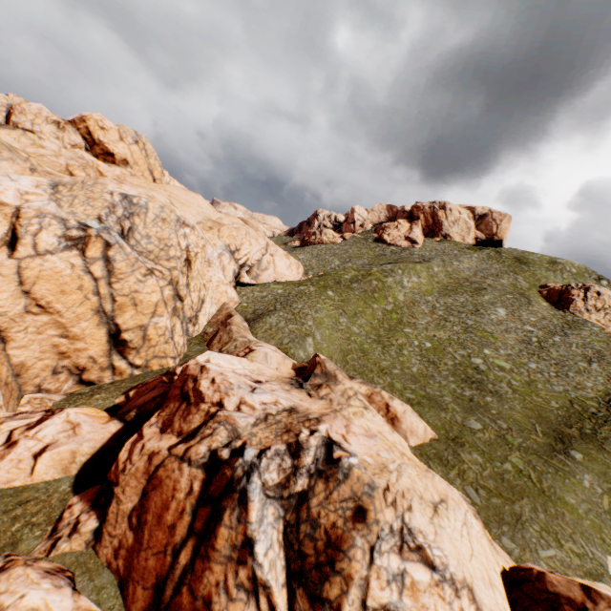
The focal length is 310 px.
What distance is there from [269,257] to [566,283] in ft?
211

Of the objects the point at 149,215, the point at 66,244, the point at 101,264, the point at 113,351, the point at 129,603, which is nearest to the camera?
the point at 129,603

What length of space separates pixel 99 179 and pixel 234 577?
27046mm

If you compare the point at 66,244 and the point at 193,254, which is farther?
the point at 193,254

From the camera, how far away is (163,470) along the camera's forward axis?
42.8 ft

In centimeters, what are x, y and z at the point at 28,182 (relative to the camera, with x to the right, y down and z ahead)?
(-1868, -826, 2058)

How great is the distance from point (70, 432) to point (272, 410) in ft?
39.8

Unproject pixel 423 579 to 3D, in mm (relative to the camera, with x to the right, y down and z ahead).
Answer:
(3757, 8715, 9734)

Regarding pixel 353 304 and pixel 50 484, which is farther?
pixel 353 304

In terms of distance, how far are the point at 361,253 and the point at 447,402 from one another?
53.4 metres

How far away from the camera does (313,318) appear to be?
36.5 metres

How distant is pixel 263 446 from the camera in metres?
12.7

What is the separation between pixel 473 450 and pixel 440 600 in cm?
1467

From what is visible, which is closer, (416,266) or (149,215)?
(149,215)

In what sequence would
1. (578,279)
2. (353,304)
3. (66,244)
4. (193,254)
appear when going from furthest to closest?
(578,279) > (353,304) > (193,254) > (66,244)

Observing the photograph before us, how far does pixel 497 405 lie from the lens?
2795 cm

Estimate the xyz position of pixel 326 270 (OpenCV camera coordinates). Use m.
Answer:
(4.71, -7.64, 66.94)

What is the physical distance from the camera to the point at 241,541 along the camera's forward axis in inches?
401

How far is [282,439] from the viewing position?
1284 centimetres

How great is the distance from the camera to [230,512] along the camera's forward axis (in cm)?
1071

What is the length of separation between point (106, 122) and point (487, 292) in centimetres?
6573

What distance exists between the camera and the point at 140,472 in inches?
529

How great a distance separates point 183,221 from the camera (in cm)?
2880
